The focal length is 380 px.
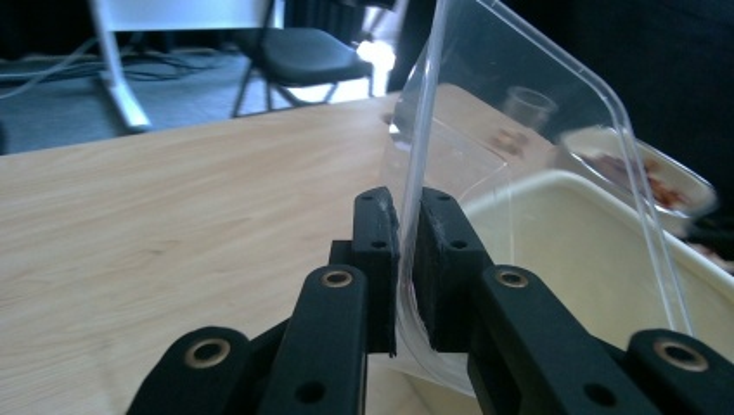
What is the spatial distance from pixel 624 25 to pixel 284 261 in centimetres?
141.1

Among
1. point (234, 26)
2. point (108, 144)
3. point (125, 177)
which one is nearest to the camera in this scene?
point (125, 177)

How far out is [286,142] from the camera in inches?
20.51

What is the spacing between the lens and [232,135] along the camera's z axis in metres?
0.51

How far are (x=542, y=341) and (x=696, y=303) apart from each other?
28.9 cm

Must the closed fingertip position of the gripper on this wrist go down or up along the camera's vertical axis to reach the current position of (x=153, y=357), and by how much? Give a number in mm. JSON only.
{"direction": "down", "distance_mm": 103}

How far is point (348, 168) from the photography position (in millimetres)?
504

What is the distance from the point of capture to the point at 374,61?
1304 millimetres

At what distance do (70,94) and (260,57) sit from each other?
103.8cm

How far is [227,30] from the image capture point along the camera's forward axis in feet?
6.83

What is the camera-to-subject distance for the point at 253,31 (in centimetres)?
128.2

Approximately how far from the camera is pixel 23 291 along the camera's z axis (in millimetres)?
295

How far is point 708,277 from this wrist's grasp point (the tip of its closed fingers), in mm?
265

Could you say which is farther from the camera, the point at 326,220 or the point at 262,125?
the point at 262,125

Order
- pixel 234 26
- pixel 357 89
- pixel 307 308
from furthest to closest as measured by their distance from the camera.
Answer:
pixel 357 89 > pixel 234 26 > pixel 307 308

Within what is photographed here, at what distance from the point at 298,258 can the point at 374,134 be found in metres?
0.28

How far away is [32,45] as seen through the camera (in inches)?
64.59

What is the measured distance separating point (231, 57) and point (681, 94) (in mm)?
2081

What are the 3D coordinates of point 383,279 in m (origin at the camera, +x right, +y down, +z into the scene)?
(0.003, 0.015, 0.081)

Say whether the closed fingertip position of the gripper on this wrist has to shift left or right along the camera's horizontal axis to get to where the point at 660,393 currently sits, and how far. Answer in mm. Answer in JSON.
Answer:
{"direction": "right", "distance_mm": 32}

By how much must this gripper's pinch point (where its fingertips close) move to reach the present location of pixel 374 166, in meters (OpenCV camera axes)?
(0.001, -0.064, 0.406)

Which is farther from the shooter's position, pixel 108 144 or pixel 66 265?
pixel 108 144

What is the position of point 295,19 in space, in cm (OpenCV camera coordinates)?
(-41.5, -108.5, 215.5)

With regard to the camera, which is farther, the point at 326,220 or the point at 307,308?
the point at 326,220

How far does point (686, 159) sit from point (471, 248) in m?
1.49

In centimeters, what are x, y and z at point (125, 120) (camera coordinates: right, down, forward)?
(-96.1, -35.0, 148.3)

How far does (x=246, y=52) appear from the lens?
1194 mm
